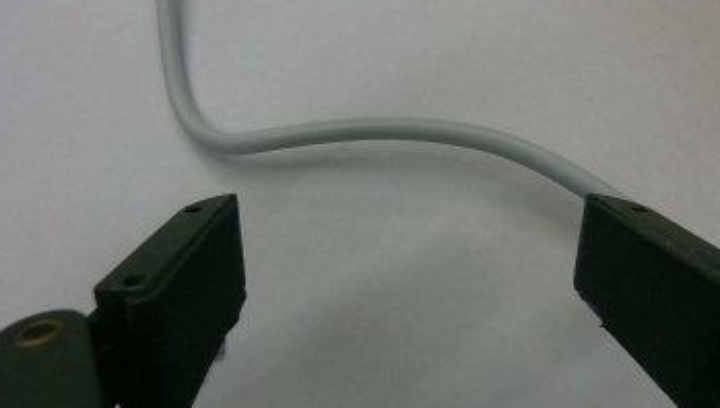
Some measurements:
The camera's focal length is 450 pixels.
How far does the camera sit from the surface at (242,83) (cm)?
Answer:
17.2 cm
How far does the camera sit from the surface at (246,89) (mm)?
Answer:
171 mm
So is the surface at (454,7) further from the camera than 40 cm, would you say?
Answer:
no
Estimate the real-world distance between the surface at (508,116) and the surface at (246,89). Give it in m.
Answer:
0.097 m
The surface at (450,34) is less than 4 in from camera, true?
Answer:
no
